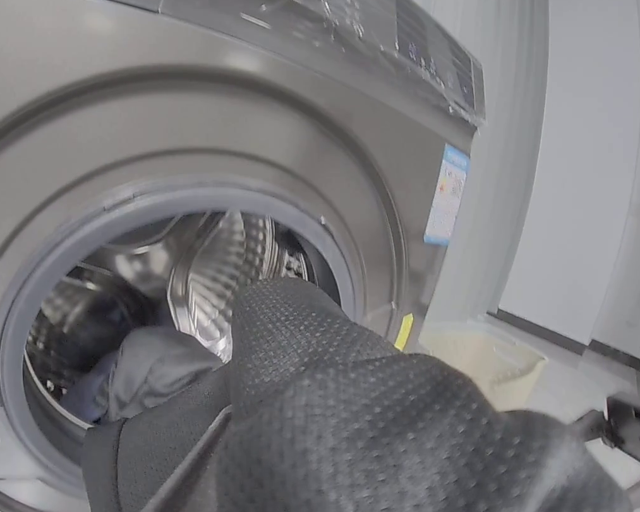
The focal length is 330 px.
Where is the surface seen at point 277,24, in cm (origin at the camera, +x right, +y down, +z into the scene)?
(-2.4, -15.5, 18.9)

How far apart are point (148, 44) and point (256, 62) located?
0.233 ft

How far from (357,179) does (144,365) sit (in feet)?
1.102

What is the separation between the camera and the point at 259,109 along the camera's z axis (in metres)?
0.211

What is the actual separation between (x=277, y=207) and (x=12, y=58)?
0.641 ft

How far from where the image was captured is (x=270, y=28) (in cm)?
18.7

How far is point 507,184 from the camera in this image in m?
1.896

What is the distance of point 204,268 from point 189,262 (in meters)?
0.031

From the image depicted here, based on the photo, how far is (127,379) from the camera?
34.9cm

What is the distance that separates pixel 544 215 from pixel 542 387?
1.314 metres

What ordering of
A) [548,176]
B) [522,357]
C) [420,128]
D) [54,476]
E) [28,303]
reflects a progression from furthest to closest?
[548,176] → [522,357] → [420,128] → [54,476] → [28,303]

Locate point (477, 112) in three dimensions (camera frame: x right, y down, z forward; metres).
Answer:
(0.195, -0.169, 0.364)

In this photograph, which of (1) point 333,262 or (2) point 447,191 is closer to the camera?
(1) point 333,262

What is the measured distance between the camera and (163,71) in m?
0.162

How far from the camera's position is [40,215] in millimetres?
146

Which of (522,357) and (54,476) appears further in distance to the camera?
(522,357)

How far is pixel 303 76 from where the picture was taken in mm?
217

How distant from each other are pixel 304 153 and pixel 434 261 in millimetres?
237

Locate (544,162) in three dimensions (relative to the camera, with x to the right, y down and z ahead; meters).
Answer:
(1.691, -0.659, 2.180)

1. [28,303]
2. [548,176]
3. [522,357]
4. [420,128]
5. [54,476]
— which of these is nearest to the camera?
[28,303]

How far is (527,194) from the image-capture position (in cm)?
223.1

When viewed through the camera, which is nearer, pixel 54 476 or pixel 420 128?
pixel 54 476

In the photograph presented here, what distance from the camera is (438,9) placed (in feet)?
3.686
